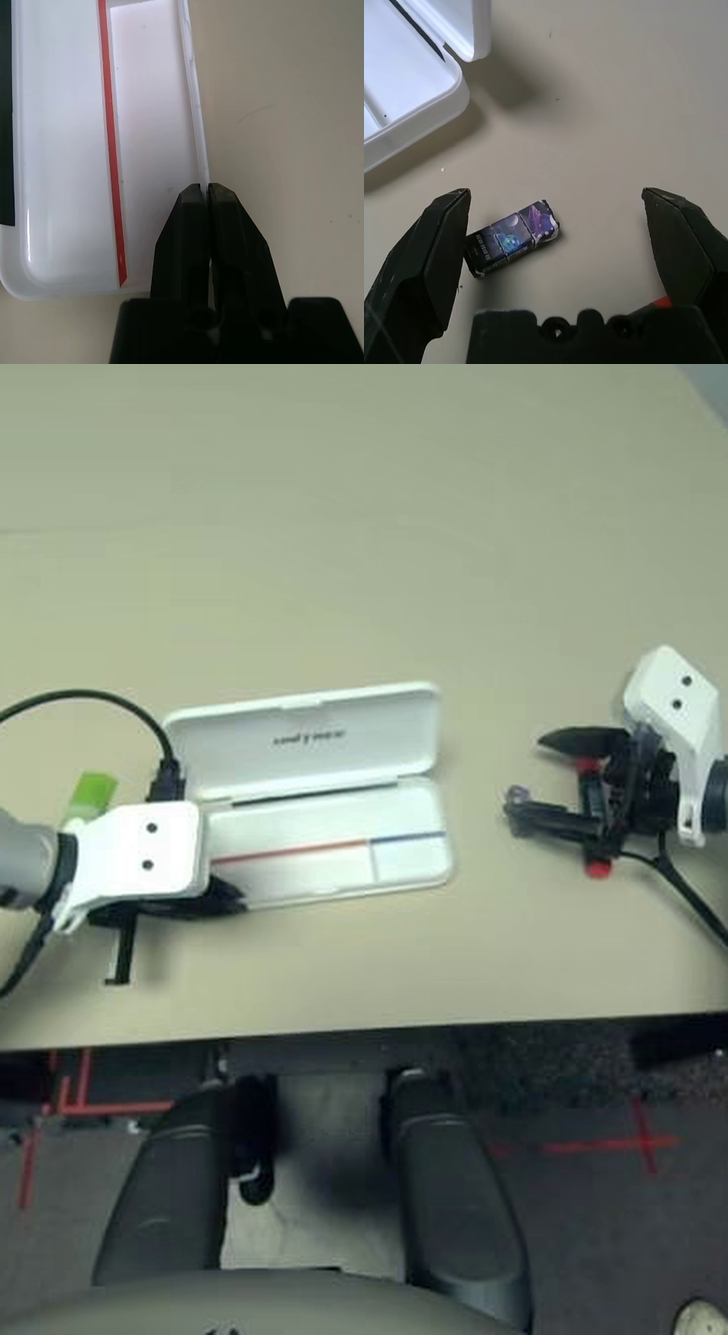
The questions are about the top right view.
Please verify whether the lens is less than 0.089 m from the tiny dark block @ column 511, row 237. no
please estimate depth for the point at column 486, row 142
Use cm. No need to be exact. about 16 cm
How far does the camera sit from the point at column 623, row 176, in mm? about 152 mm
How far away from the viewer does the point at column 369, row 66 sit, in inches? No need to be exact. about 7 in
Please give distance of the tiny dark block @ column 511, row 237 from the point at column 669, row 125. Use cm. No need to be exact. about 11 cm
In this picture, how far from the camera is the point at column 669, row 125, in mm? about 166 mm
